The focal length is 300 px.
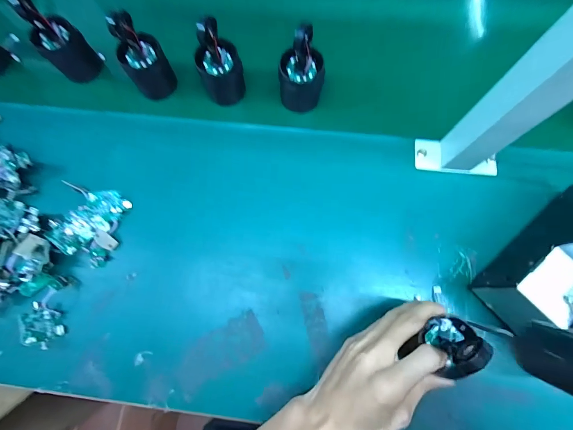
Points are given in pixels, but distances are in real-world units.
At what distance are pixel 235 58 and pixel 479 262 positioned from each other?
385 mm

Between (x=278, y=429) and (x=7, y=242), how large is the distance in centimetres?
36.0

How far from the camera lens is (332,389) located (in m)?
0.259

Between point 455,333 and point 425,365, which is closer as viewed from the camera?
point 425,365

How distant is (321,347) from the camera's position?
333mm

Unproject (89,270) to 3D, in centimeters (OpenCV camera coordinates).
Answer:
(-23.5, 6.6, 35.2)

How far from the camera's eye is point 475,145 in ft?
1.032

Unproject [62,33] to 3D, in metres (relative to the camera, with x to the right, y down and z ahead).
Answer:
(-0.296, -0.239, 0.388)

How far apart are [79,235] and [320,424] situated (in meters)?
0.326

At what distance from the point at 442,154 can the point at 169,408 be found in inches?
16.93

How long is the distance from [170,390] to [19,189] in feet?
1.014

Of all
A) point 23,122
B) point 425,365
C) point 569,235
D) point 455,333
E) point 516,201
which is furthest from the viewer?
point 23,122

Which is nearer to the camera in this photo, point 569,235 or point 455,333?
point 455,333

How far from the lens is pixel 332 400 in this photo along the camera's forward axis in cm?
25.2

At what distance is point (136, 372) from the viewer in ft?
1.077

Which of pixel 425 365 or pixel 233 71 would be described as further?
pixel 233 71

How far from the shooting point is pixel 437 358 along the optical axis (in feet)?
0.776

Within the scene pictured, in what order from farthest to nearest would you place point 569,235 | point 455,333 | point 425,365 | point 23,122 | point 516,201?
point 23,122, point 516,201, point 569,235, point 455,333, point 425,365

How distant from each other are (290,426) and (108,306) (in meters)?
0.243

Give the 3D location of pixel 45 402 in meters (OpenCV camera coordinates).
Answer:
(-0.317, 0.246, 0.387)

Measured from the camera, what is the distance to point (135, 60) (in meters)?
0.372

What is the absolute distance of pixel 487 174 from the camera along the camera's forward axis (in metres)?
0.375

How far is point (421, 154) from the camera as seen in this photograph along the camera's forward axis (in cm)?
38.3
